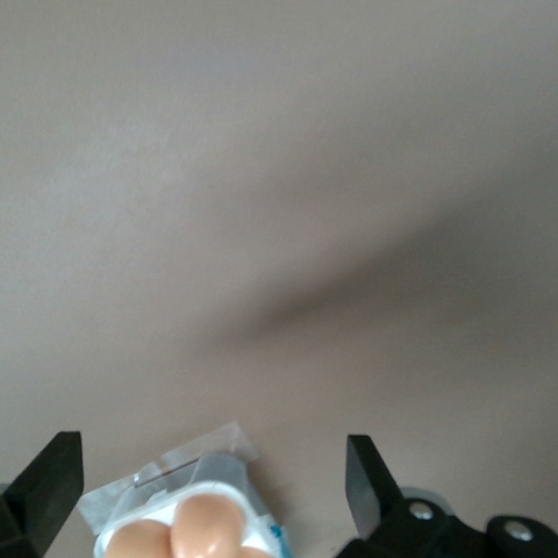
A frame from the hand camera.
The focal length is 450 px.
[request] How far must the arm move sideways so the gripper is aligned with the box at <181, 512>, in cm? Use a full sentence.
[reply] The sideways correction needed to align the end effector with the box at <181, 512> is 2.6 cm left.
[request] How far in front of the tool tip does the box at <181, 512> sit along the tool axis, ignoring sideways offset, in cm? Use a full sentence.
[reply] In the pointing direction, the distance still to close between the jaws and the box at <181, 512> is 8.2 cm.
